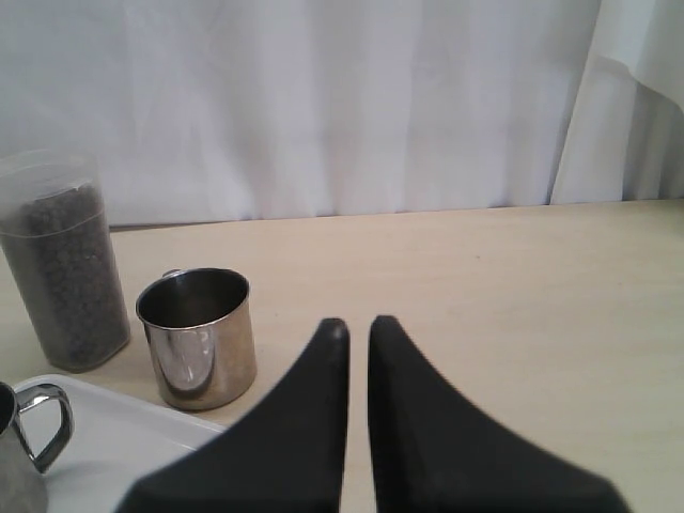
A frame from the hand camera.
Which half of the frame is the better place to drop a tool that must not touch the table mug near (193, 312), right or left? Right.
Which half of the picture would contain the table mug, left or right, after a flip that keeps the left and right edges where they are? Left.
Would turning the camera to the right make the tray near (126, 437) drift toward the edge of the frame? Yes.
